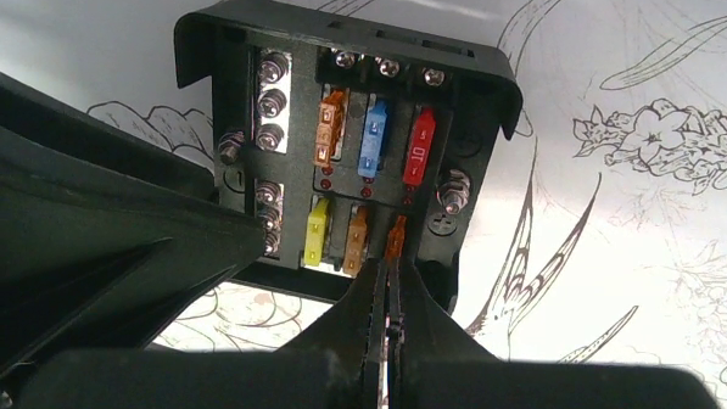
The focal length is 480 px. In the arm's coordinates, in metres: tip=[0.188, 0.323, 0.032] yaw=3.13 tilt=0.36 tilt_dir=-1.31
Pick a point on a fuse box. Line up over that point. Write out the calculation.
Fuse box: pixel (358, 128)
Spot straight below the gripper: (379, 250)
Gap right in the picture ≈ -0.005 m
Gap up in the picture ≈ 0.043 m
Picture right, in the arm's axes = (cos(yaw), sin(yaw)) = (cos(3.13), sin(3.13)) = (-1.000, 0.012)
Picture up, in the arm's axes = (-sin(yaw), cos(yaw)) = (-0.012, -1.000)
Move = gap right * picture right + gap up * picture up = -0.005 * (-1.000, 0.012) + 0.043 * (-0.012, -1.000) = (0.004, -0.043) m
New position = tip + move = (0.188, 0.323) + (0.004, -0.043) = (0.192, 0.280) m
Distance to move = sqrt(0.004^2 + (-0.043)^2) = 0.043 m
Lined up before the move (within 0.02 m)? 0.043 >= 0.02, so no
